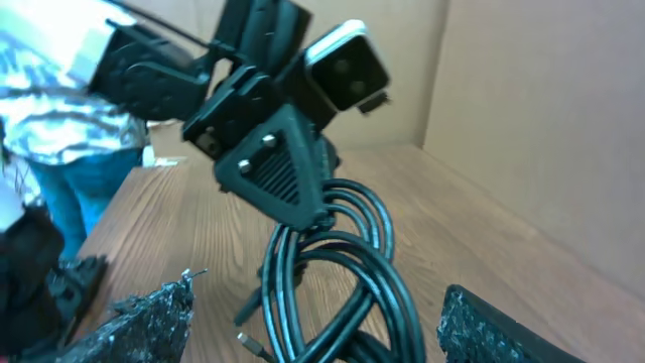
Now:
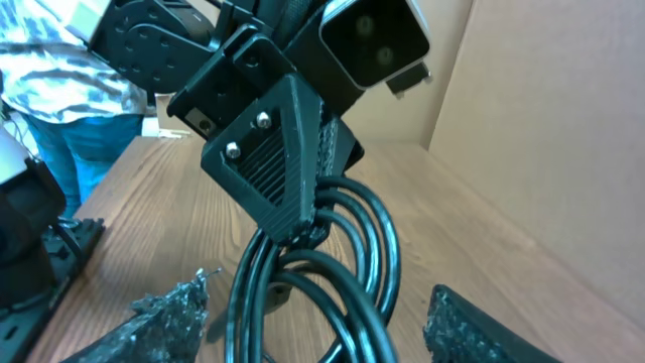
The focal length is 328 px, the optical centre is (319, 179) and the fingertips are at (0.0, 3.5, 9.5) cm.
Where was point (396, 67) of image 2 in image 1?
[365, 94]
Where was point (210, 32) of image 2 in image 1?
[194, 65]
